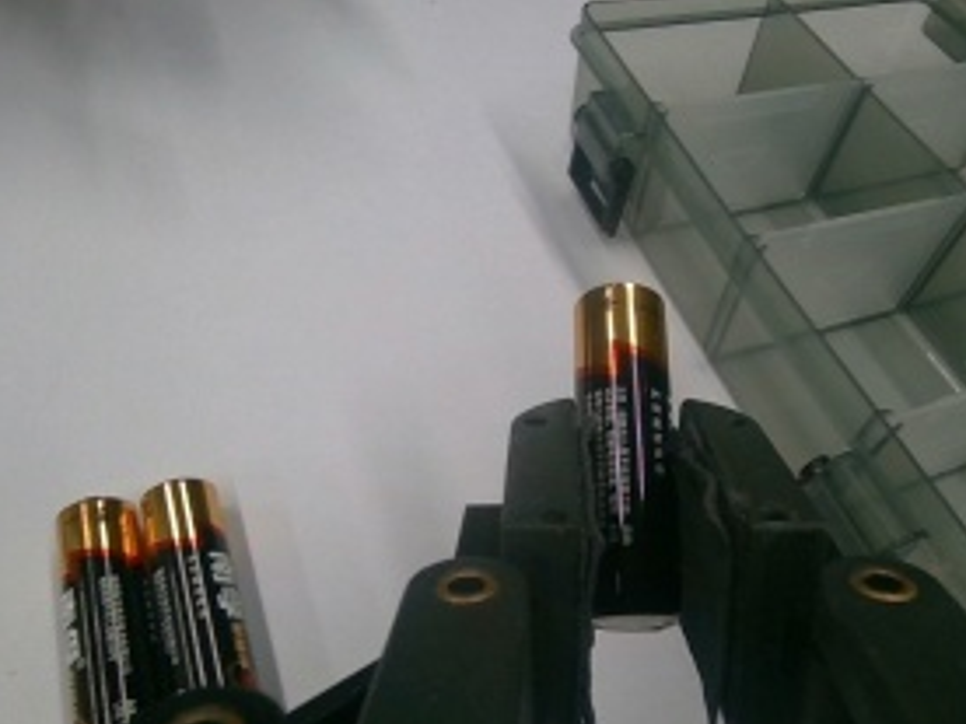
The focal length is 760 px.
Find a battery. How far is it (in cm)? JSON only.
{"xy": [621, 379], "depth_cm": 9.3}
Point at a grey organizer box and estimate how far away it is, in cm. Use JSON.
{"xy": [957, 197], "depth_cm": 17.9}
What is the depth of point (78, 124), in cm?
22.3
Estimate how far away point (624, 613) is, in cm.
8.7
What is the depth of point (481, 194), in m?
0.226
